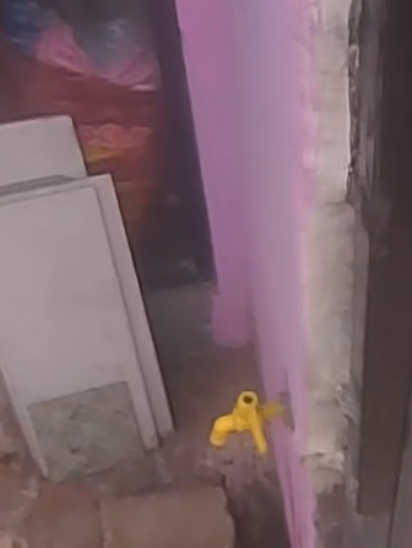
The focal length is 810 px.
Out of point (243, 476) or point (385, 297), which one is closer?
point (385, 297)

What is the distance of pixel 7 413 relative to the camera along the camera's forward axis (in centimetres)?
171.8

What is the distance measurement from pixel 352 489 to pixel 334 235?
0.257 metres

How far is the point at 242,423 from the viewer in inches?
33.42

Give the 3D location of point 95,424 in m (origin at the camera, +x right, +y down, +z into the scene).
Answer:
(-0.231, 0.317, 1.708)

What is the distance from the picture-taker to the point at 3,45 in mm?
1478

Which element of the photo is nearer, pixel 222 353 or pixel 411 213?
pixel 411 213

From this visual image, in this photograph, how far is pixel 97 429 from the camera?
171.5 centimetres

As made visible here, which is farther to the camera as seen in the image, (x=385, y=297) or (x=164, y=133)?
(x=164, y=133)

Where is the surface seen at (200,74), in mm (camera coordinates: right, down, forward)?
(-7, -319, 1301)

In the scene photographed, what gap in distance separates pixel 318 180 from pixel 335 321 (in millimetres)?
146

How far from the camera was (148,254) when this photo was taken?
5.822ft

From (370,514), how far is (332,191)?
0.343 m

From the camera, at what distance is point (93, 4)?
8.544ft

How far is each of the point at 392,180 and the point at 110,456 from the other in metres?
1.442

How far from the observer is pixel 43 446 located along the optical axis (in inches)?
67.70

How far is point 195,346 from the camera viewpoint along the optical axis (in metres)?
1.863

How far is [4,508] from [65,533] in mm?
154

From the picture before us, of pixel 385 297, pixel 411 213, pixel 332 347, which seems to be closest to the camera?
pixel 411 213

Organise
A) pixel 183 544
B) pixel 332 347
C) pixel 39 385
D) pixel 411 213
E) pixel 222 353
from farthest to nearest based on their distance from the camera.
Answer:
1. pixel 222 353
2. pixel 39 385
3. pixel 183 544
4. pixel 332 347
5. pixel 411 213

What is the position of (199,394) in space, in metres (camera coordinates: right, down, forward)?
(-0.014, 0.278, 1.866)

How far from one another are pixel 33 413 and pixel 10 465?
0.519 ft

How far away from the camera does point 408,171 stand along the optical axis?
392 millimetres
